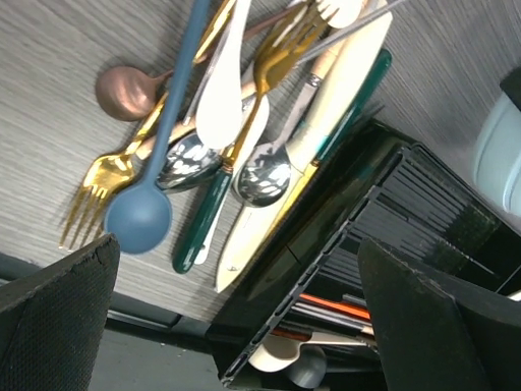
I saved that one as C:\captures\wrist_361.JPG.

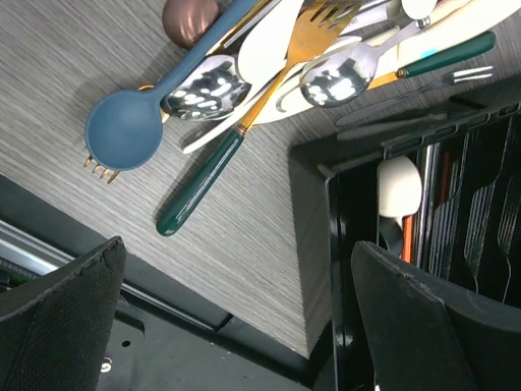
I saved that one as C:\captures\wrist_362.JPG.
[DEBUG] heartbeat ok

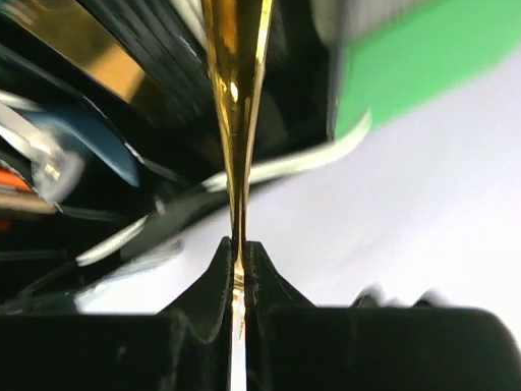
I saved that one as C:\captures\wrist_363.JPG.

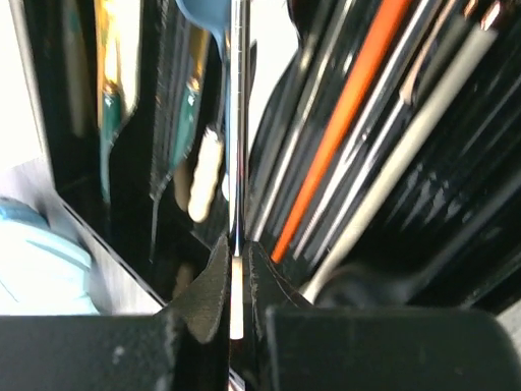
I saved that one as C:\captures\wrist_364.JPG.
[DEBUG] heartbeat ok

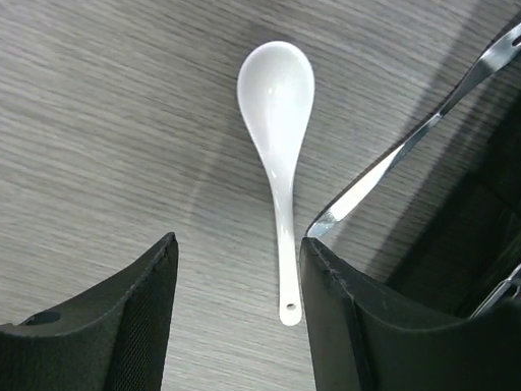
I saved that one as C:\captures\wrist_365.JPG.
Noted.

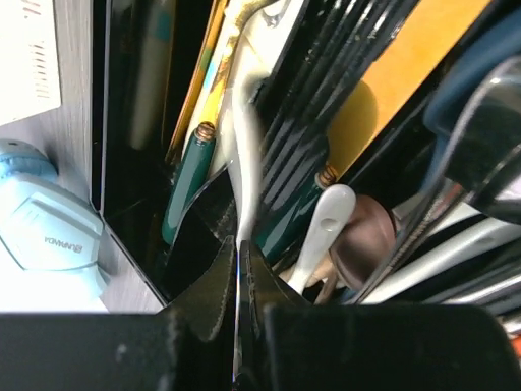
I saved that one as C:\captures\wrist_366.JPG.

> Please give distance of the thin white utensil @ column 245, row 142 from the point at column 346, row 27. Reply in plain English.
I'd say 5.4 centimetres.
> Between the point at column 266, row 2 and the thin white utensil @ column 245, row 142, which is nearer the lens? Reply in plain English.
It's the point at column 266, row 2.
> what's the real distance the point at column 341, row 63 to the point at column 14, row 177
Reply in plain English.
That's roughly 34.1 centimetres.
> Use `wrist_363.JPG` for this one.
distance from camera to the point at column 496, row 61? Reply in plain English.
Its depth is about 49.9 centimetres.
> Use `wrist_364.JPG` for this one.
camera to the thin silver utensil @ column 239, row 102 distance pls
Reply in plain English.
It's 10.5 centimetres away.
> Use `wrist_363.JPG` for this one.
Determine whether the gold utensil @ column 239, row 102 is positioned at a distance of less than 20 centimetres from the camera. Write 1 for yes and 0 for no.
1
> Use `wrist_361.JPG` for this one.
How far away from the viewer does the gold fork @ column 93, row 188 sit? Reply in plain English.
Roughly 22.3 centimetres.
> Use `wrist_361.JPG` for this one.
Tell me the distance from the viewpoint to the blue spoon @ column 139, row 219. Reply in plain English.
Approximately 23.5 centimetres.
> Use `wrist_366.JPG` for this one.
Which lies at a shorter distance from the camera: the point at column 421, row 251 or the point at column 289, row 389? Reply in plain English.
The point at column 289, row 389 is in front.
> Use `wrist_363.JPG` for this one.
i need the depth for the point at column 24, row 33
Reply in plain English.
About 11.2 centimetres from the camera.
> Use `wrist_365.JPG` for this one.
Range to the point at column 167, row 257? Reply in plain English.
Close to 12.4 centimetres.
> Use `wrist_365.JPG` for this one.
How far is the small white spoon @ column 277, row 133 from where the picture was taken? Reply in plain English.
I'd say 14.3 centimetres.
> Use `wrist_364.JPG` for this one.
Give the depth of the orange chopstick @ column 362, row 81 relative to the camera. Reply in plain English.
Looks like 13.9 centimetres.
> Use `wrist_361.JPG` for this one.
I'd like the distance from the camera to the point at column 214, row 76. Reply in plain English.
Estimated at 20.4 centimetres.
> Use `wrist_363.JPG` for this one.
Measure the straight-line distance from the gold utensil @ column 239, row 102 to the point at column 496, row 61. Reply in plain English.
Around 50.6 centimetres, point to point.
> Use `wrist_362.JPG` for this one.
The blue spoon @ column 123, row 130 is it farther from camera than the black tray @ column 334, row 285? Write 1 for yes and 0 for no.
0
